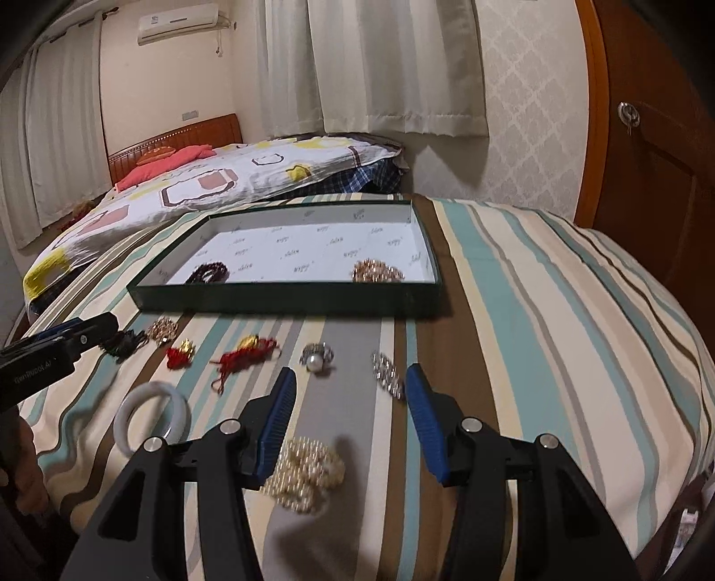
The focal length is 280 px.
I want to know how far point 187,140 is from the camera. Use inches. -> 76.2 in
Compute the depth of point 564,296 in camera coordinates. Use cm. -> 22.8 cm
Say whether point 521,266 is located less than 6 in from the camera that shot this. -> no
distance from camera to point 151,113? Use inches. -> 62.1 in
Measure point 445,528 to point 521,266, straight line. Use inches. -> 11.2 in
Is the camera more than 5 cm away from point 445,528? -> yes
